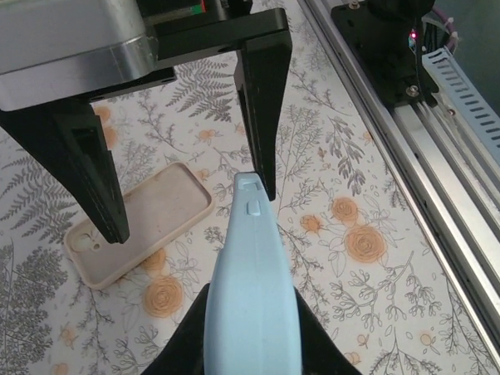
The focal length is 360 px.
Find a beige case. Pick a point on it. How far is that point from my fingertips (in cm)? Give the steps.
Where the fingertips would meet: pixel (250, 304), depth ≈ 9.5 cm
Beige case: pixel (169, 202), depth ≈ 39.2 cm
Ahead = object depth - fingertip depth = 39.2 - 9.5 = 29.7 cm
Right of the fingertips ≈ -8.2 cm
Down from the fingertips ≈ -0.4 cm
Straight-line distance = sqrt(ahead^2 + right^2 + down^2) = sqrt(29.7^2 + (-8.2)^2 + (-0.4)^2) = 30.8 cm
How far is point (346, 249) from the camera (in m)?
0.36
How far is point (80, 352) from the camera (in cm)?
32.1
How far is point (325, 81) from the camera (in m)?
0.47
